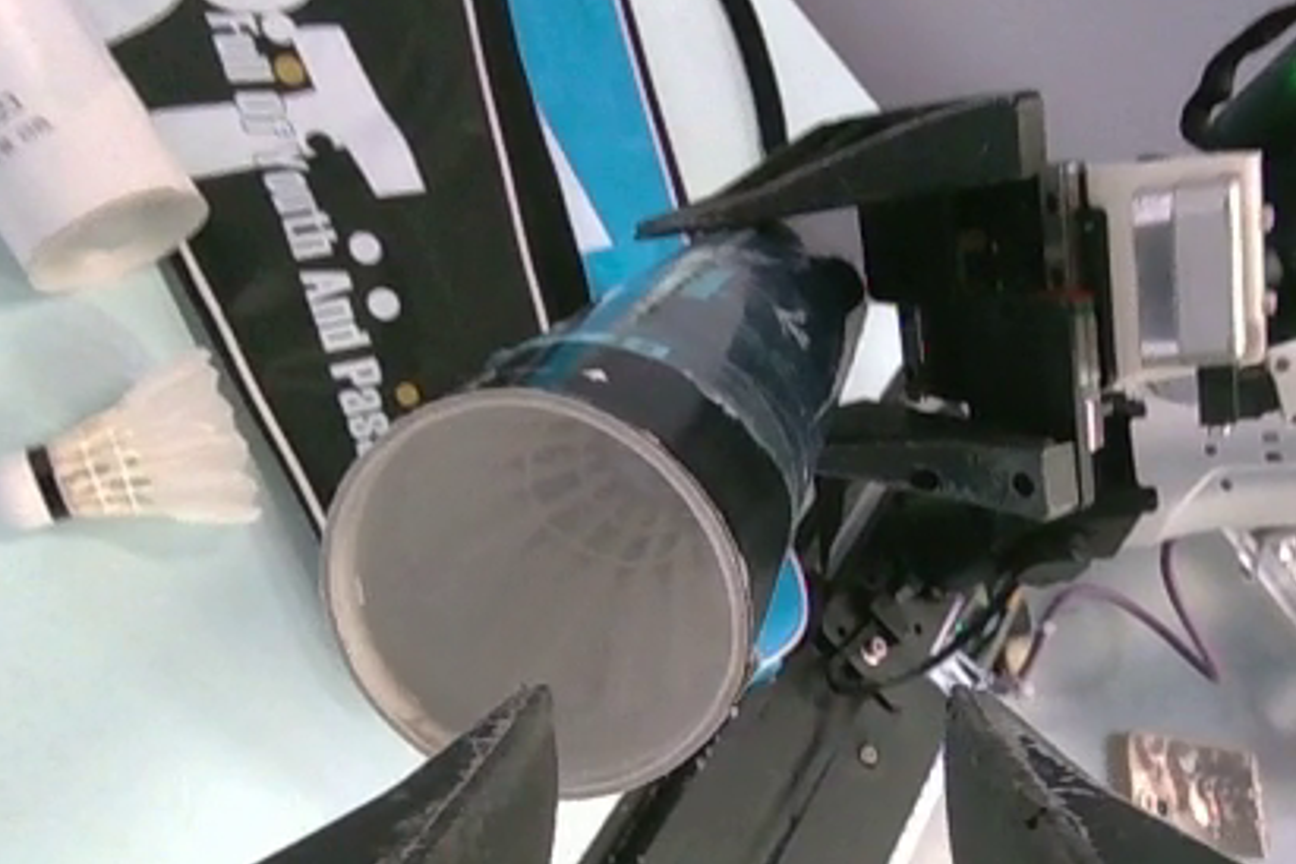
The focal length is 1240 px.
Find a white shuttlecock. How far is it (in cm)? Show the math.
Pixel: (156, 458)
Endpoints: (36, 528), (233, 430)
Span in pixels = sqrt((233 - 36)^2 + (528 - 430)^2) = 220 px
Actual span ≈ 7.5 cm
Distance = focal length * actual span / span in pixels = 1240 * 7.5 / 220 = 42.3 cm
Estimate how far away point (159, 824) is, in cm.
42.6
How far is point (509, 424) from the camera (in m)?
0.190
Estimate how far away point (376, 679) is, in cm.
20.2
